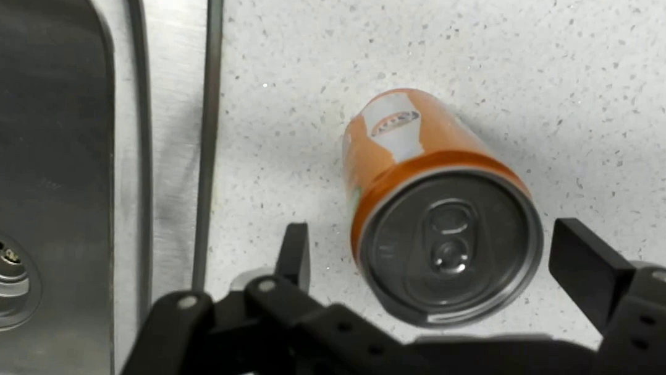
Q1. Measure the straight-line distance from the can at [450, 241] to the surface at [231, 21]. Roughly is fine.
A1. 14 cm.

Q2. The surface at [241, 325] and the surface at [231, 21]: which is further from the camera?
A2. The surface at [231, 21].

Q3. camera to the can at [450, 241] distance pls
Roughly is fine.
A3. 13 cm.

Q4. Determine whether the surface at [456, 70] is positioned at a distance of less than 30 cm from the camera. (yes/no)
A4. Yes.

